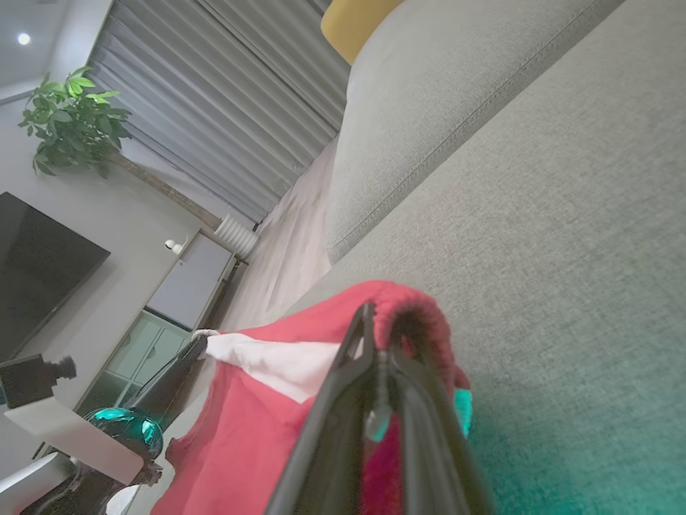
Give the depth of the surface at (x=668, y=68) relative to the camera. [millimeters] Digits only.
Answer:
145
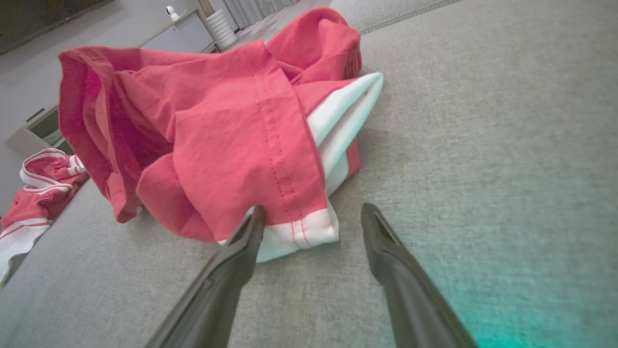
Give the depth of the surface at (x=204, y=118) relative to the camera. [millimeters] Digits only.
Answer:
117
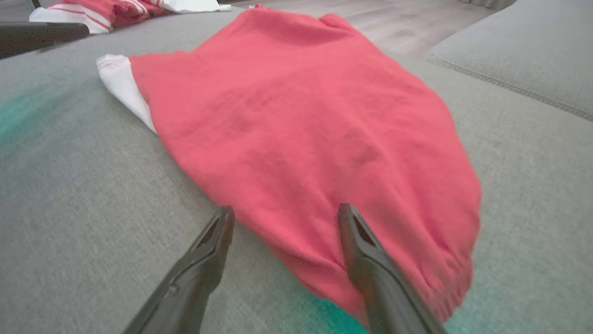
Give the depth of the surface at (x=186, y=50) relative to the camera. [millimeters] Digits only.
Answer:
286
